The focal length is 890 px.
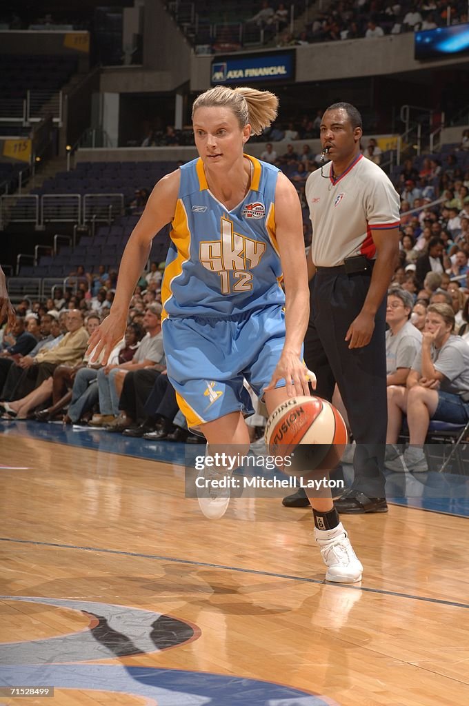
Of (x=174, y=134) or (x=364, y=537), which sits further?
(x=174, y=134)

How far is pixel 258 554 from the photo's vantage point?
364 cm

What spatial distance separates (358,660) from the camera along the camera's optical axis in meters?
2.33

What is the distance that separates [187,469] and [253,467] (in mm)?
481

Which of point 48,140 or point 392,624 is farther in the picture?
point 48,140

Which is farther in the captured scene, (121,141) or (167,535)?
(121,141)

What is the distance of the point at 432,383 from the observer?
6.23 meters

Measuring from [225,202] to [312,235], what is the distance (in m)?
1.64

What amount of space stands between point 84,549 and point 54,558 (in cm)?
19

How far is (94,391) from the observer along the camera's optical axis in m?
9.80

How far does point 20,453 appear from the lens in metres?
7.27

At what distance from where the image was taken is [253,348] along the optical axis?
328 cm

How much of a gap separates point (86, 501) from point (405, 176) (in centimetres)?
1407

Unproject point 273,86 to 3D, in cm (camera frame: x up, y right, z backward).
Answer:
(740, 108, -2478)

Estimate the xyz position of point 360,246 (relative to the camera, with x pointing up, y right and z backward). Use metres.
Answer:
(0.56, 0.67, -4.72)

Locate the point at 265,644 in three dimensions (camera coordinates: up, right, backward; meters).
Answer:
(-0.80, 0.09, -2.46)

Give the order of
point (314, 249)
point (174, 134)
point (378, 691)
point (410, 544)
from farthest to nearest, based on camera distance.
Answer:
point (174, 134) → point (314, 249) → point (410, 544) → point (378, 691)

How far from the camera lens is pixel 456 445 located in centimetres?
614

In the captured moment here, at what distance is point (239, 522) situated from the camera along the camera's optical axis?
439 cm

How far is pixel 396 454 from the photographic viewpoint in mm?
6496

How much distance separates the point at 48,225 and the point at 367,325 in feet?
62.8

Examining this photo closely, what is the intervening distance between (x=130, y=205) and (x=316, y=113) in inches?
269

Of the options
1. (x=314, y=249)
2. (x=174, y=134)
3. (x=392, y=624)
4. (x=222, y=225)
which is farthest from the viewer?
(x=174, y=134)
